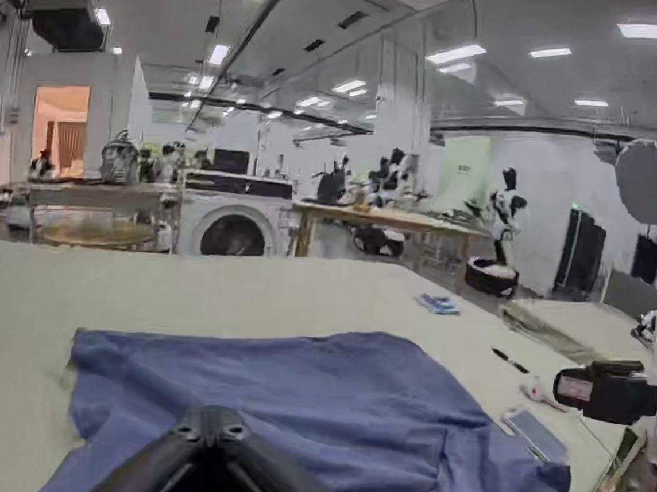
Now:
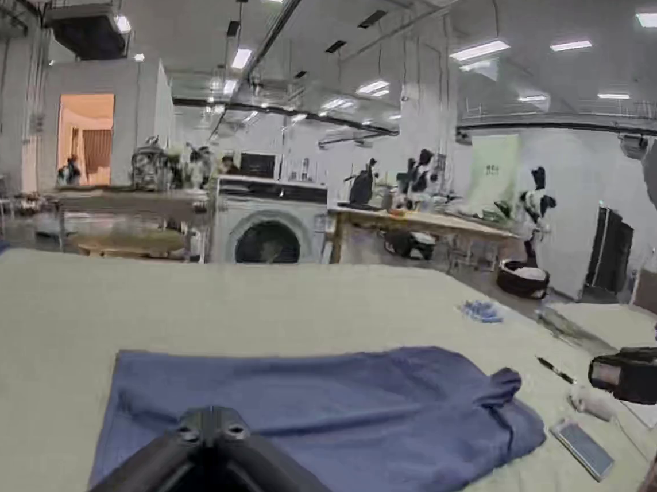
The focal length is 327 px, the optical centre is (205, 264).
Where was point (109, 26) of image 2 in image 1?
[88, 19]
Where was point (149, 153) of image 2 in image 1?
[118, 147]
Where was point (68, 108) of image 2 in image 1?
[44, 100]
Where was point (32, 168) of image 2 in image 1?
[5, 160]
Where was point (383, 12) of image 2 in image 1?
[363, 14]
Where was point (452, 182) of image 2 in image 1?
[424, 181]
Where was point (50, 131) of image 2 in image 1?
[25, 123]
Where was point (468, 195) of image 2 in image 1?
[439, 194]
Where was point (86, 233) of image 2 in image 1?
[56, 225]
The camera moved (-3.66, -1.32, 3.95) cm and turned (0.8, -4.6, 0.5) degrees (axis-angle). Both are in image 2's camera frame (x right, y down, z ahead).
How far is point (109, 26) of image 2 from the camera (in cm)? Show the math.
Match in image 1: (88, 19)
Lens distortion: too large to triangulate
Estimated depth ≈ 444.1 cm
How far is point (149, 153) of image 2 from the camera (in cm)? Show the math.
Match in image 1: (118, 147)
Lens distortion: too large to triangulate
Estimated depth ≈ 180.6 cm
